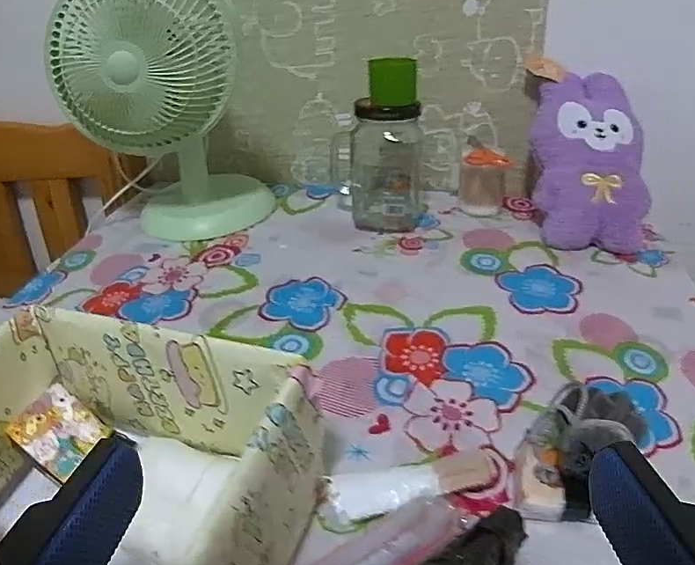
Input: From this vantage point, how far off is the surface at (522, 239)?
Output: Looks like 57.2 centimeters.
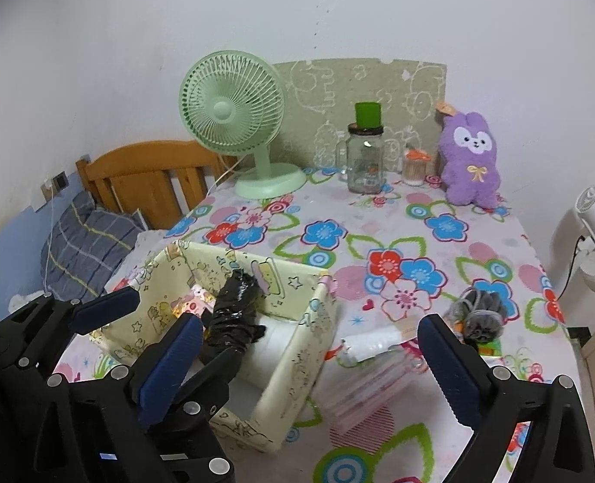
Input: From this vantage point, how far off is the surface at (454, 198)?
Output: Looks like 45.9 centimeters.
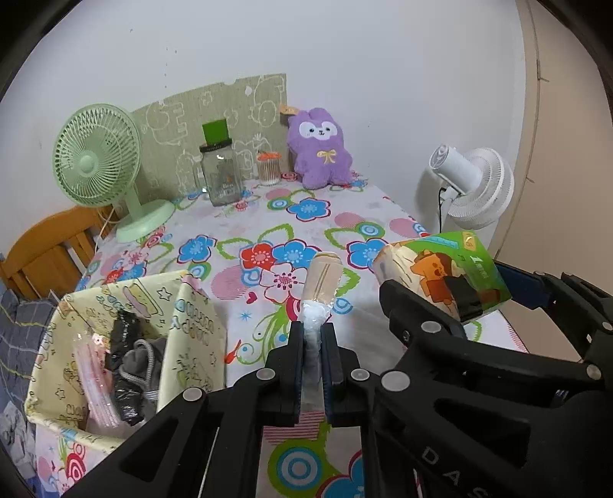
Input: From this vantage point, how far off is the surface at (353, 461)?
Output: Looks like 14.0 centimeters.
